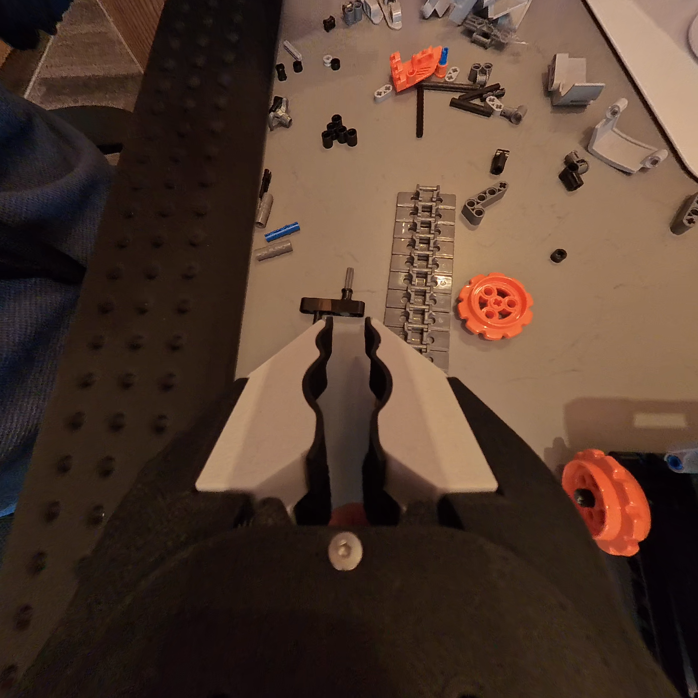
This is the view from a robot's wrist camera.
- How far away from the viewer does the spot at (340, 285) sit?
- 18.6 cm
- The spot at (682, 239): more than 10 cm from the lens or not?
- yes
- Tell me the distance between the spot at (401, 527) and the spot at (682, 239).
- 24.9 cm
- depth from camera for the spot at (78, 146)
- 22.3 cm
